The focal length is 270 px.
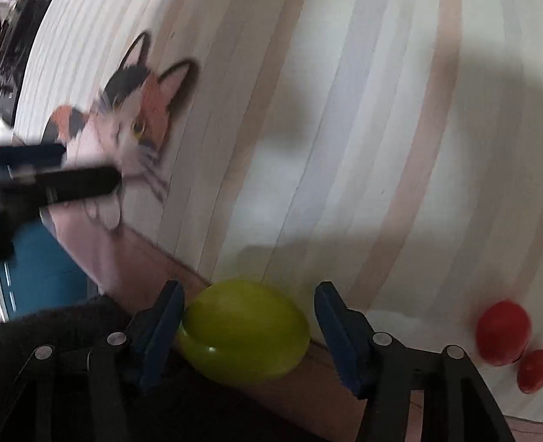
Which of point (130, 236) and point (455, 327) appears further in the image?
point (130, 236)

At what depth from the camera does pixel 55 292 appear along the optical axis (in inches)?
44.84

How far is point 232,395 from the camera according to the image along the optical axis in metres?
0.165

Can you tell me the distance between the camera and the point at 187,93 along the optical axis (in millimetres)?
149

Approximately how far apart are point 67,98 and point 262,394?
34.7 centimetres

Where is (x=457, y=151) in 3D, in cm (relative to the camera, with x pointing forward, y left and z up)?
(9.9, -8.7, 3.1)

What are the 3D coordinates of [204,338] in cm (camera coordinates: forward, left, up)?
(10.6, 2.9, -5.1)

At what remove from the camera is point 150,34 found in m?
0.155

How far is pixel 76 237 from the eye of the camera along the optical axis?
225mm

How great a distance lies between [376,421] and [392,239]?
0.284 ft

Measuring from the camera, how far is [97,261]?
0.694ft

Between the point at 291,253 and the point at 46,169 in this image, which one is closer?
the point at 46,169

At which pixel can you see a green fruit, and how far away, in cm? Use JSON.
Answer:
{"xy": [244, 330], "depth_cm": 10.7}

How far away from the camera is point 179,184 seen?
0.160 metres

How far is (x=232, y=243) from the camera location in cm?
15.0

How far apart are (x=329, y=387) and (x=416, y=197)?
11.9cm

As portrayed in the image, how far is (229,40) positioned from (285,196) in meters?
0.101

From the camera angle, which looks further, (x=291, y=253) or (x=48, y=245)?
(x=48, y=245)
